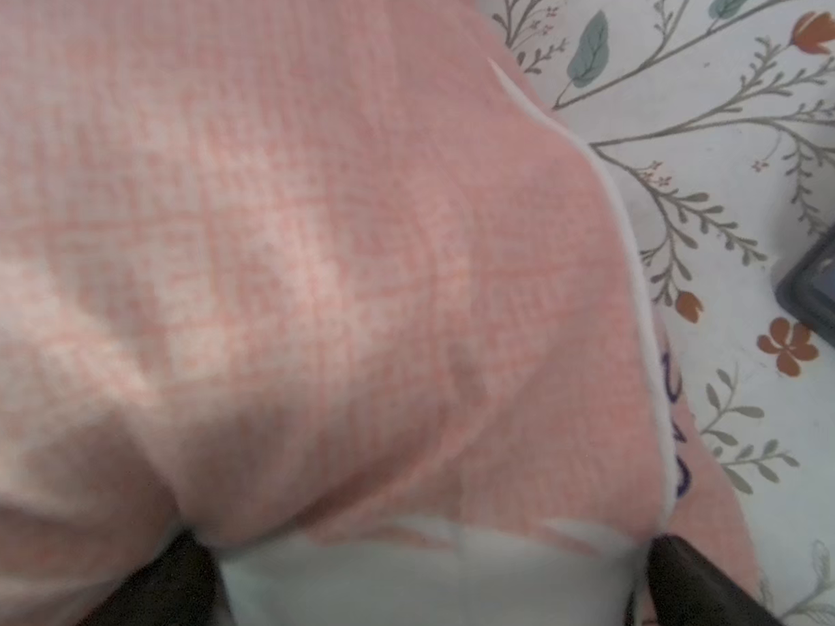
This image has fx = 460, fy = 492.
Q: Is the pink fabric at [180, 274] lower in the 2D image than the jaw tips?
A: No.
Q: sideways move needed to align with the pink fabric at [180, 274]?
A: The left/right displacement of the pink fabric at [180, 274] relative to the tool tip is 1.3 in left.
